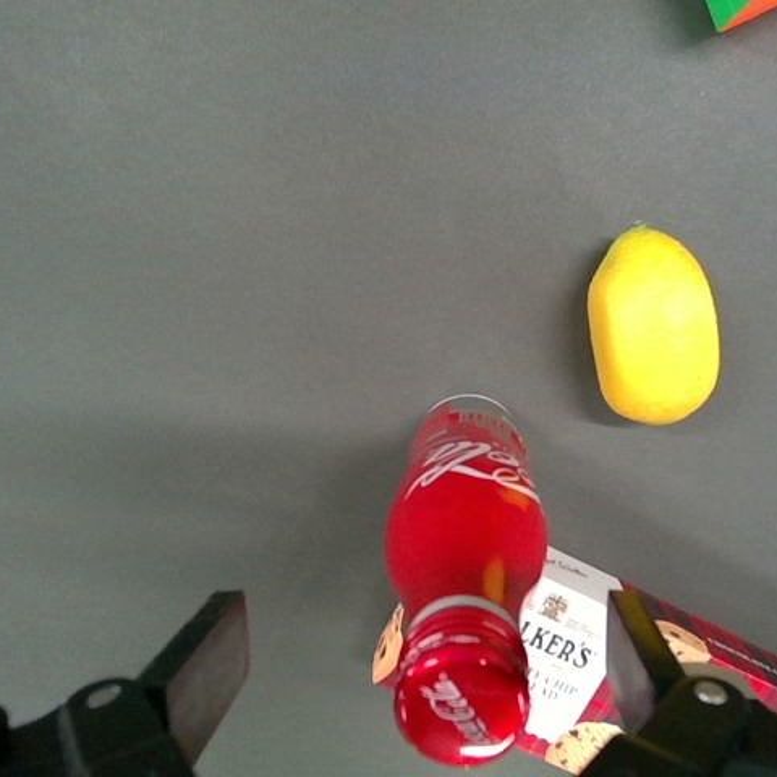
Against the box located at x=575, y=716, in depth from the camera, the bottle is closer.
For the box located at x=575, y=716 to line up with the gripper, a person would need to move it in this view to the left.
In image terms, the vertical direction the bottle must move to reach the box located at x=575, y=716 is down.
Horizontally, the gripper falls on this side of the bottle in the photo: left
